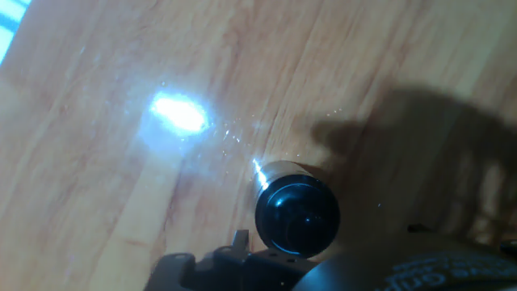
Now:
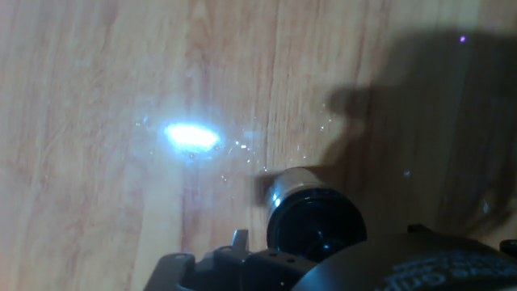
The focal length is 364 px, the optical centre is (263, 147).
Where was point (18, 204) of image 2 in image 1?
[32, 123]
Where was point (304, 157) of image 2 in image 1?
[298, 155]
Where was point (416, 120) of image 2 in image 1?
[401, 151]
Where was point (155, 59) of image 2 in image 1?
[195, 32]
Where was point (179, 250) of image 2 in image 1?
[166, 205]
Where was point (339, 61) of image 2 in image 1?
[352, 82]
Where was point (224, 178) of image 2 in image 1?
[224, 153]
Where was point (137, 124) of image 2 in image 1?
[162, 83]
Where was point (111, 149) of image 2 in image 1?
[133, 98]
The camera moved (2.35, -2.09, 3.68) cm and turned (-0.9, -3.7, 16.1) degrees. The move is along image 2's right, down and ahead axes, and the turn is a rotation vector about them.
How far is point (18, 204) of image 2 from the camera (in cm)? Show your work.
Match in image 1: (32, 123)
Lens distortion: small
Without the rotation = (32, 123) rotated by (0.9, 3.7, -16.1) degrees = (65, 178)
Parallax in x = 65 - 18 = 47 px
Pixels from centre = 65 - 263 = -198 px
Depth = (focal length * move right - pixels from centre * move ahead) / parallax = (364 * 2.35 - (-198) * 3.68) / 47 = (855.4 - (-728.64)) / 47 = 1584.04 / 47 = 33.7 cm
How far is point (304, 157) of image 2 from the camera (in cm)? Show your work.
Match in image 1: (298, 155)
Lens distortion: small
Without the rotation = (298, 155) rotated by (0.9, 3.7, -16.1) degrees = (322, 136)
Parallax in y = 136 - 157 = -21 px
Pixels from centre = 136 - 147 = -11 px
Depth = (focal length * move down - pixels from centre * move ahead) / parallax = (364 * (-2.09) - (-11) * 3.68) / (-21) = (-760.76 - (-40.48)) / (-21) = -720.28 / (-21) = 34.3 cm
